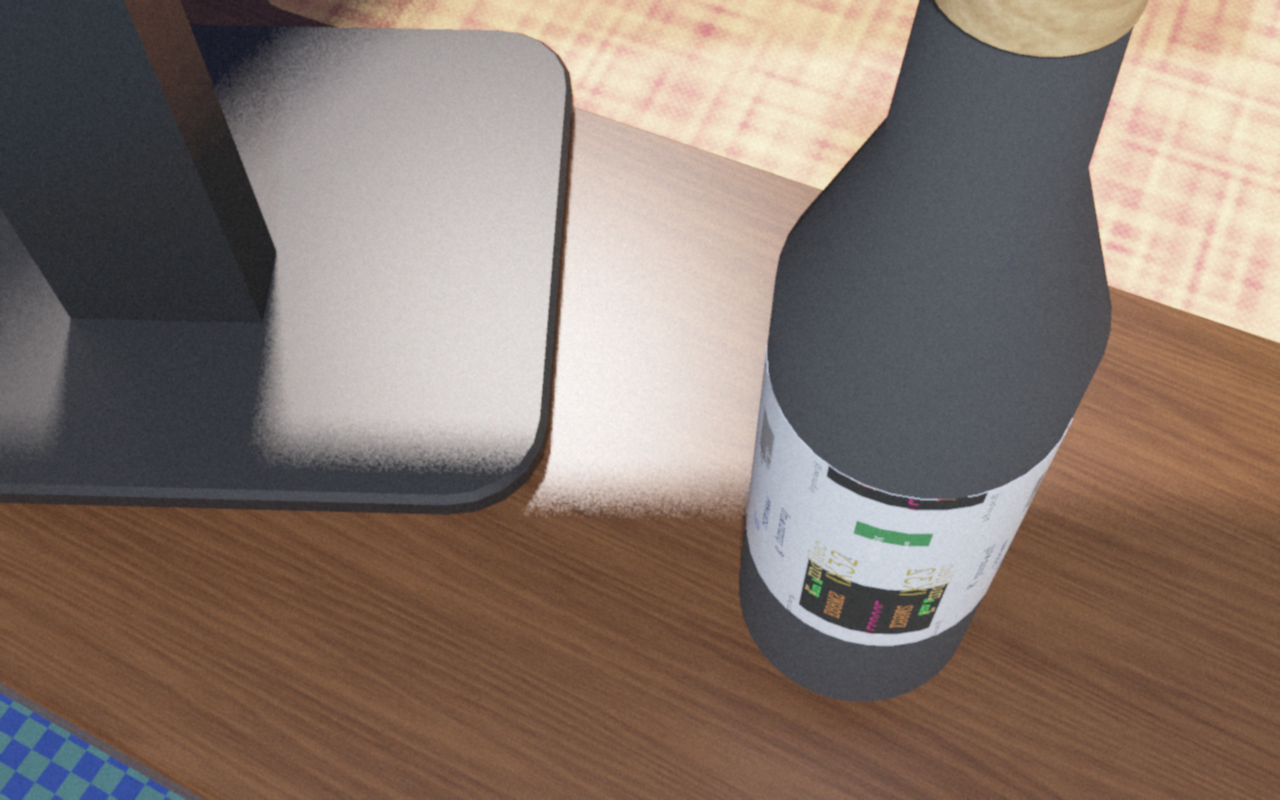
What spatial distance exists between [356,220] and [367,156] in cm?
2.4

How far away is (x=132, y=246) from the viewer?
0.383m

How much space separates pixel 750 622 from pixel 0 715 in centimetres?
111.5

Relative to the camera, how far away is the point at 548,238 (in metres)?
0.427

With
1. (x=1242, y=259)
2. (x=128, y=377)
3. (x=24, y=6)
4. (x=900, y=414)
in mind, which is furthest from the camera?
(x=1242, y=259)

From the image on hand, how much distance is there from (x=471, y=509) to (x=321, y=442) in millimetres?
45

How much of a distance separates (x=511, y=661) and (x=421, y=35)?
21.0 cm

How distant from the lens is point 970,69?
196 millimetres

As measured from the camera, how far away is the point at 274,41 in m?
0.467

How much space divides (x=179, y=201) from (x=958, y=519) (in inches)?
8.26

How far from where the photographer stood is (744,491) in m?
0.396

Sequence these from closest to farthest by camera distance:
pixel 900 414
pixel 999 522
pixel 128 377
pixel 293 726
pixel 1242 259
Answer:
pixel 900 414 < pixel 999 522 < pixel 293 726 < pixel 128 377 < pixel 1242 259

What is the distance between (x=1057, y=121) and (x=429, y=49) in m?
0.301

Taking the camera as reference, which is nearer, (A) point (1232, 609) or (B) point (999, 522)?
(B) point (999, 522)

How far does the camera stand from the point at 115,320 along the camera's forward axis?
0.414 m

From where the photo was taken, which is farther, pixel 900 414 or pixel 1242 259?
pixel 1242 259

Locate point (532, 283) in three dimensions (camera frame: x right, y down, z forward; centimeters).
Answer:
(-3.1, -3.3, 41.9)

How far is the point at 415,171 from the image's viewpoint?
1.444 ft

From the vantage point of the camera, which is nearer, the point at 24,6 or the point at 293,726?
the point at 24,6

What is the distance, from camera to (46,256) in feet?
1.275

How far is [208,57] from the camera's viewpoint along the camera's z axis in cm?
46.4

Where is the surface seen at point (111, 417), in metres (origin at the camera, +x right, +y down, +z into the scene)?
(-0.144, 0.005, 0.399)

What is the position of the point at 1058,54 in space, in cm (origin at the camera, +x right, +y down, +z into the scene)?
(5.4, -4.5, 18.9)
